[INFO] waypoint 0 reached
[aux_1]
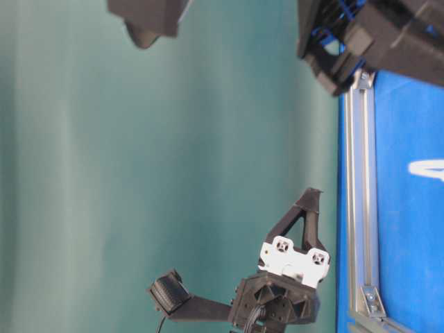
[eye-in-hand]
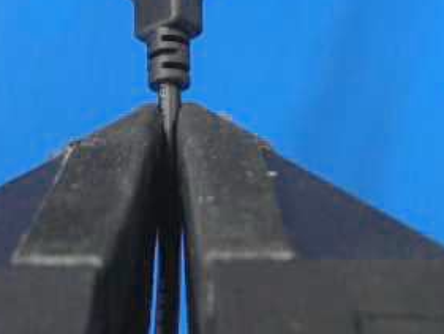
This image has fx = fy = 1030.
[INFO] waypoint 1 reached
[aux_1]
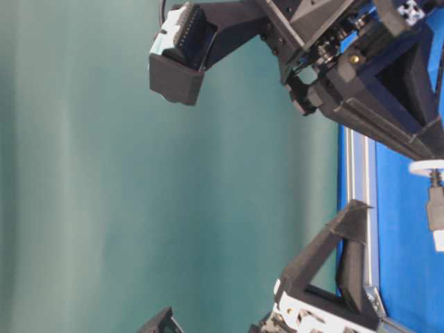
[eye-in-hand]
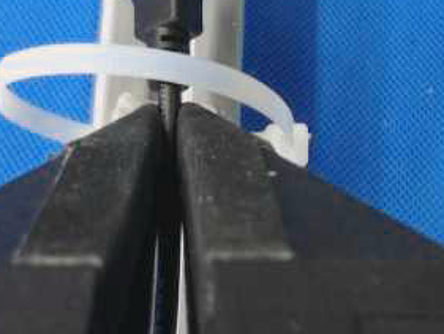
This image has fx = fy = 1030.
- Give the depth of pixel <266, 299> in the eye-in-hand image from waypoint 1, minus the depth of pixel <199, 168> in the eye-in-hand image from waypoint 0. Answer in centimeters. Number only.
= -3.4
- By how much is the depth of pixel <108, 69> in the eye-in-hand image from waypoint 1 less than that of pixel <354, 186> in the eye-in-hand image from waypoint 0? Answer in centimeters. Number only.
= 9.4
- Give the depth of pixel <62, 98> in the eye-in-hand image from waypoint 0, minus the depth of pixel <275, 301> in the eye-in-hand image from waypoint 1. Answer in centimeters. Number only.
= 15.0
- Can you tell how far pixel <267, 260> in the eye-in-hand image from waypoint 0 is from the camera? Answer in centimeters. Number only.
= 9.5
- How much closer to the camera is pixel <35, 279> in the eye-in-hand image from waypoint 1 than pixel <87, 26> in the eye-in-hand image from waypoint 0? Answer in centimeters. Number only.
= 16.2
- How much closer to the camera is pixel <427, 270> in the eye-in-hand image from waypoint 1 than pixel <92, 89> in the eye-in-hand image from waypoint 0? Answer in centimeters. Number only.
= 14.7
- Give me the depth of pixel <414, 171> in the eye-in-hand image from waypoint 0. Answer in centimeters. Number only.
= 24.3
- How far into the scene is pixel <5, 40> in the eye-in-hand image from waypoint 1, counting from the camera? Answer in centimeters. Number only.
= 23.6
